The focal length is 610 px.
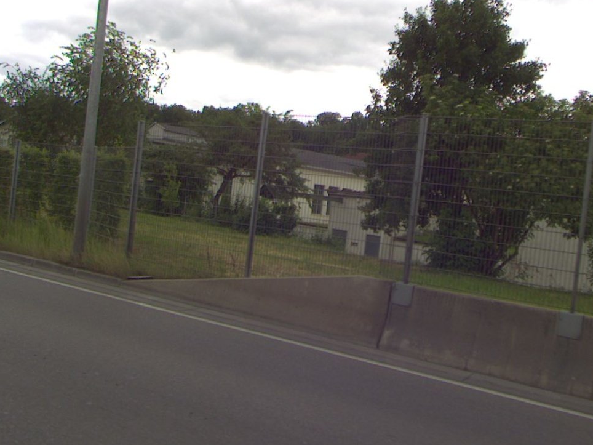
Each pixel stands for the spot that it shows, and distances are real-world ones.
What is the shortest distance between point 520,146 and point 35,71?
36780 millimetres

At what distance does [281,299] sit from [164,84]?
138 ft

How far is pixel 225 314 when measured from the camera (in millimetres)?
8537

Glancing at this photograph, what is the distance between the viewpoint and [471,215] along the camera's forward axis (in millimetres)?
15064

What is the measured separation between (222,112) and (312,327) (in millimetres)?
20771

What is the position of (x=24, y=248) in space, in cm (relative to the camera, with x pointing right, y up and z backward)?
(-495, -47, -1138)

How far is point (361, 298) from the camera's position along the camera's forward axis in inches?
308

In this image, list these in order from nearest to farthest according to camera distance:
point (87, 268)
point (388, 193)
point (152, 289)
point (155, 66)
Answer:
point (152, 289)
point (87, 268)
point (388, 193)
point (155, 66)

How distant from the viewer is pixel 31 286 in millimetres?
8980

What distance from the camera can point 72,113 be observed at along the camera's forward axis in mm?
42079

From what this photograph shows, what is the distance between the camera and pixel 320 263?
13948 millimetres

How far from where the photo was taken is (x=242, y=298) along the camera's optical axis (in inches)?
341

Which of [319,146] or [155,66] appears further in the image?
[155,66]

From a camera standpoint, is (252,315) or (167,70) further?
(167,70)

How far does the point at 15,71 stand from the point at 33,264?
3597cm

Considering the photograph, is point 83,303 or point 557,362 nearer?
point 557,362

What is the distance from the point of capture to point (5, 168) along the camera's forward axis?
16.0 meters

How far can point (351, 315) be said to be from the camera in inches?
308

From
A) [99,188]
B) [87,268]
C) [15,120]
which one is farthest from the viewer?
[15,120]

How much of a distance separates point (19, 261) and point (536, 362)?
29.0 feet

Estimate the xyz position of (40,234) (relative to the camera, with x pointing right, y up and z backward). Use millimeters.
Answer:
(-5108, -228, -12435)

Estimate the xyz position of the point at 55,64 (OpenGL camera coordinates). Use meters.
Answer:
(-16.72, 10.54, -43.08)

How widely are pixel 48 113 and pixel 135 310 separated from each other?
37326 mm
